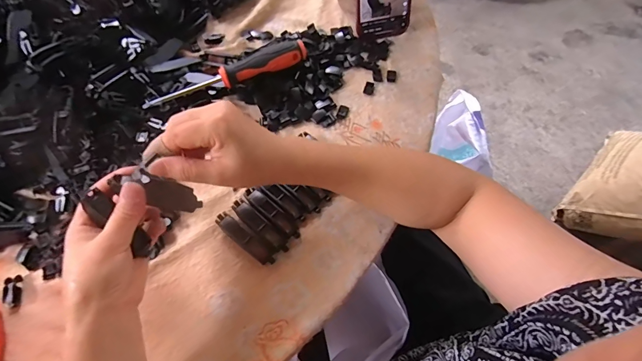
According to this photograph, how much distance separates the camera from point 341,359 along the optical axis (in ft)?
1.795

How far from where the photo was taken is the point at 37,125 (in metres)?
0.383

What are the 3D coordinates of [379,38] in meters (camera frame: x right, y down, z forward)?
(0.081, -0.199, 0.492)

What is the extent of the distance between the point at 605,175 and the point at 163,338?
1.217 metres

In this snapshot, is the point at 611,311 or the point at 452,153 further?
the point at 452,153

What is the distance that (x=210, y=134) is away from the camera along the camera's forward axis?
27.7 centimetres

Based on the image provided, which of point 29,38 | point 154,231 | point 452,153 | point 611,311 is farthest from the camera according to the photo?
point 452,153

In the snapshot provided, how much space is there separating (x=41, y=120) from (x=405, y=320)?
53.9cm

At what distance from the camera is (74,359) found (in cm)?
24.9

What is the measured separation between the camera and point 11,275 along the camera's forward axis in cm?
35.9

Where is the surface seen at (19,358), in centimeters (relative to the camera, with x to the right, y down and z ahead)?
(-28.3, 16.8, 33.1)

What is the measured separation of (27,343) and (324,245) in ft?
0.987

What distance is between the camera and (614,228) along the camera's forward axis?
1047 mm

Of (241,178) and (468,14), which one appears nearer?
(241,178)

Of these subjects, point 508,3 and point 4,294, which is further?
point 508,3

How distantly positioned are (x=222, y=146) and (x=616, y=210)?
1.180m

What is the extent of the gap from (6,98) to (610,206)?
4.405 ft

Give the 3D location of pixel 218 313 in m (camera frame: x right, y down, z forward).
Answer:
(-0.101, 0.131, 0.348)

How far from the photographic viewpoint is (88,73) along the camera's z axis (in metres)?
0.403

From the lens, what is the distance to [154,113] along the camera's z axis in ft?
1.389

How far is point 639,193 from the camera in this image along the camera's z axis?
0.969 meters

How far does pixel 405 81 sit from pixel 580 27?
53.99 inches

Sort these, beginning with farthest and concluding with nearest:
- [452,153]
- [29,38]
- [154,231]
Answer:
[452,153]
[29,38]
[154,231]
